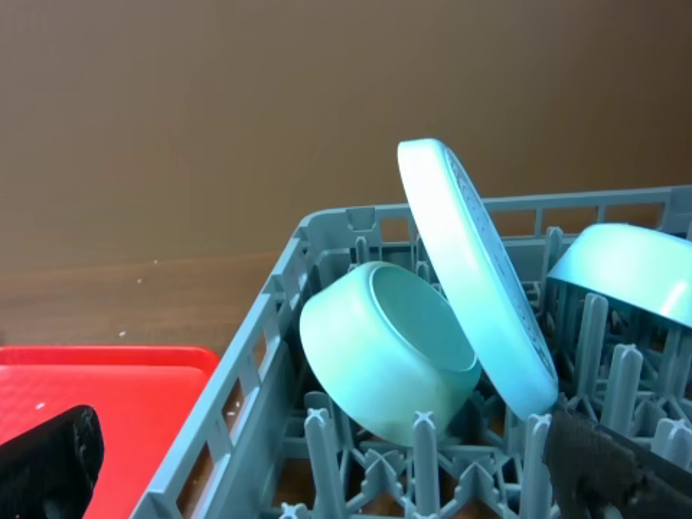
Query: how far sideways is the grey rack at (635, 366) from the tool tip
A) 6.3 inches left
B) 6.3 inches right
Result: B)
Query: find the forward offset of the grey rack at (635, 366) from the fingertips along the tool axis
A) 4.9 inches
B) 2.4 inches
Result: A)
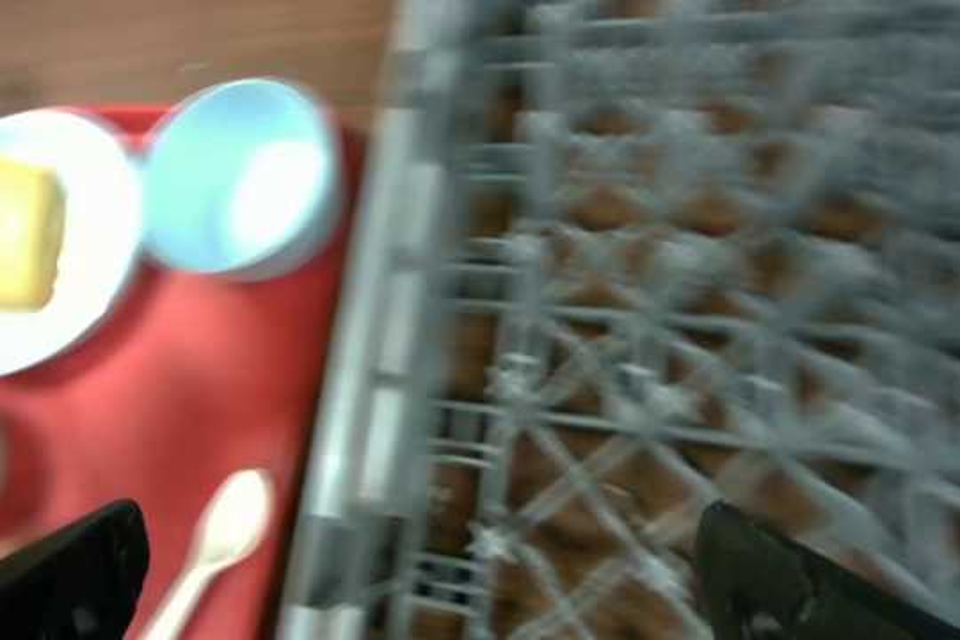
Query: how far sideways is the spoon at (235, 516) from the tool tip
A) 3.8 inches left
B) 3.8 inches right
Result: A)
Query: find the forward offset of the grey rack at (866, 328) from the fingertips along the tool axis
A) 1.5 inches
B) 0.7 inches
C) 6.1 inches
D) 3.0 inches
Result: C)
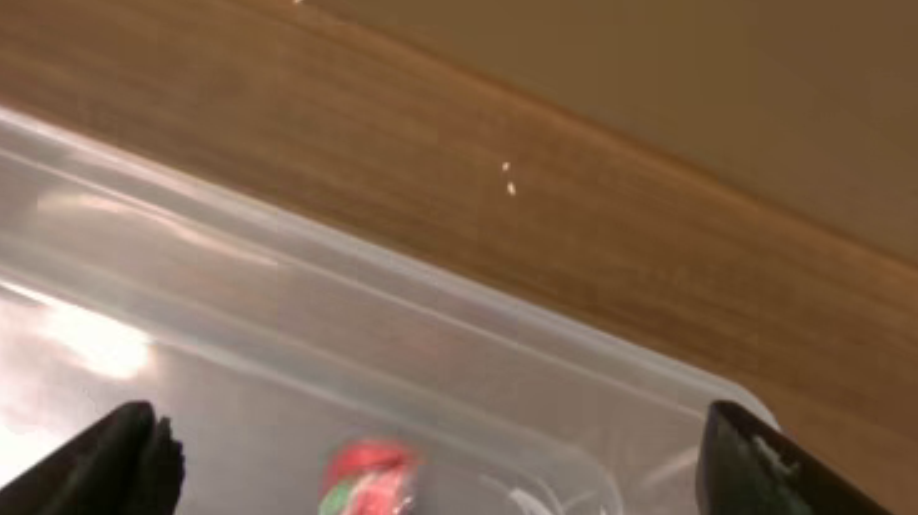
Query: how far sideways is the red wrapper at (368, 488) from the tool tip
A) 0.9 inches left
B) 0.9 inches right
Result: A)
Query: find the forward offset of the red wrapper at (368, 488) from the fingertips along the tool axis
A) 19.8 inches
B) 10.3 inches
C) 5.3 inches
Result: C)
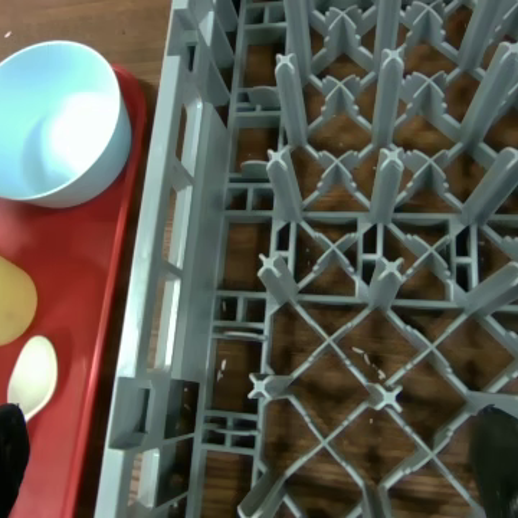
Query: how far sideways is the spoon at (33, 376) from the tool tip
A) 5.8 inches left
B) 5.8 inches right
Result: A)
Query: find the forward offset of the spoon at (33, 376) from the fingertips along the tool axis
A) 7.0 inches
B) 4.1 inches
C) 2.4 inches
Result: A)
